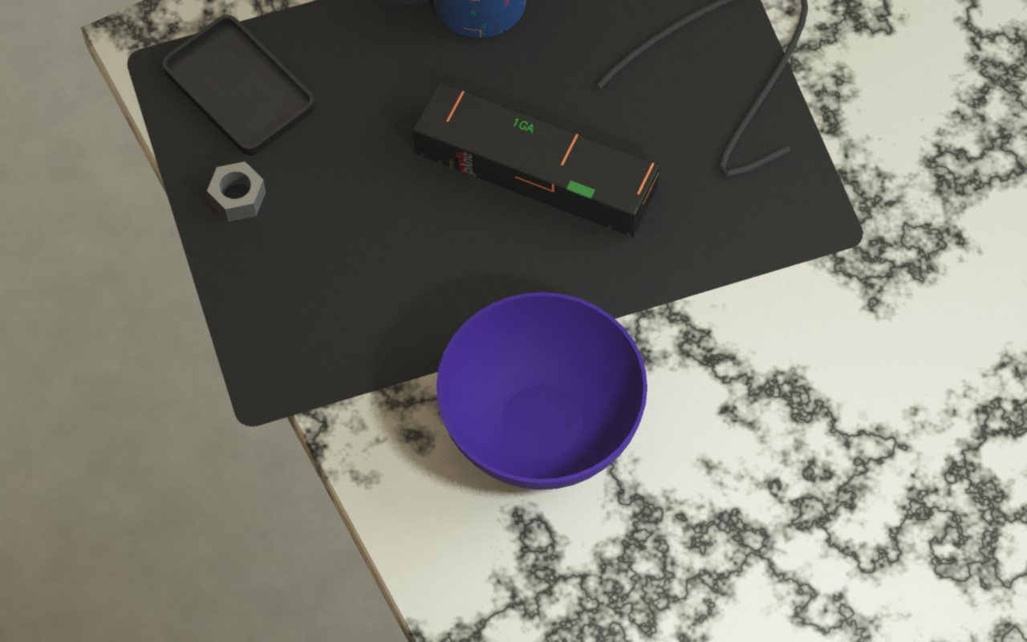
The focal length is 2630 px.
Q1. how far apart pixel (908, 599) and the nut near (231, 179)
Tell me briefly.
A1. Around 0.61 meters, point to point.

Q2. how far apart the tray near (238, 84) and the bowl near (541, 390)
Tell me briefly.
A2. Around 0.36 meters, point to point.

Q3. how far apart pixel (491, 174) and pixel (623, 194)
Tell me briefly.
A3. Around 0.11 meters, point to point.

